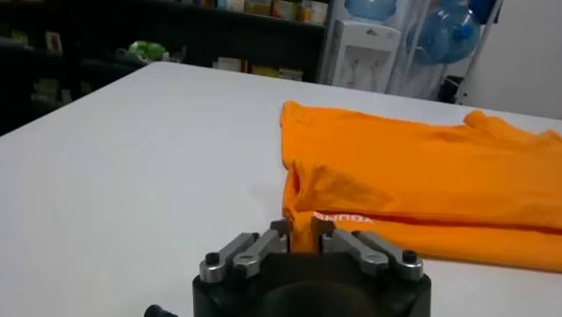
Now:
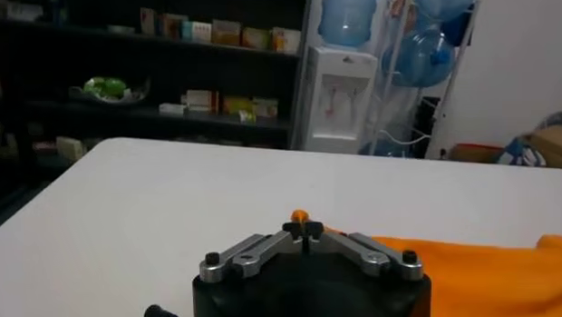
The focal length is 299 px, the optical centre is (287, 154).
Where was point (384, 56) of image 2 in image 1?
[410, 32]
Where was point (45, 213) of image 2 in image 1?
[118, 92]
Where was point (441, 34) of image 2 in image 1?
[469, 12]
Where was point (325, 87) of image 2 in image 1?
[348, 59]
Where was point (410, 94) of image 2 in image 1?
[433, 73]
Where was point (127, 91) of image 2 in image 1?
[166, 54]
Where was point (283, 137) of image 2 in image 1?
hidden
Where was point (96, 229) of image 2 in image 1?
[153, 102]
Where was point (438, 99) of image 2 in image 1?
[461, 78]
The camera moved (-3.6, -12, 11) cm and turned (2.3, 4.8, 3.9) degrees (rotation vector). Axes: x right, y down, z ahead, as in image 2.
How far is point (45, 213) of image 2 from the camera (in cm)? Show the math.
Match in image 1: (118, 92)
Lens distortion: small
Without the rotation = (118, 92) rotated by (-2.3, -4.8, -3.9) degrees = (81, 114)
Disparity in y = 114 − 213 = -99 px
Pixels from centre = 114 − 154 = -40 px
Depth = (focal length × move down − pixels from centre × move ahead) / disparity = (299 × (-12) − (-40) × 11) / (-99) = (-3588 − (-440)) / (-99) = -3148 / (-99) = 31.8 cm
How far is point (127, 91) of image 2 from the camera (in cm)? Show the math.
Match in image 1: (166, 54)
Lens distortion: small
Without the rotation = (166, 54) rotated by (-2.3, -4.8, -3.9) degrees = (131, 73)
Disparity in y = 73 − 91 = -18 px
Pixels from centre = 73 − 154 = -81 px
Depth = (focal length × move down − pixels from centre × move ahead) / disparity = (299 × (-12) − (-81) × 11) / (-18) = (-3588 − (-891)) / (-18) = -2697 / (-18) = 149.8 cm
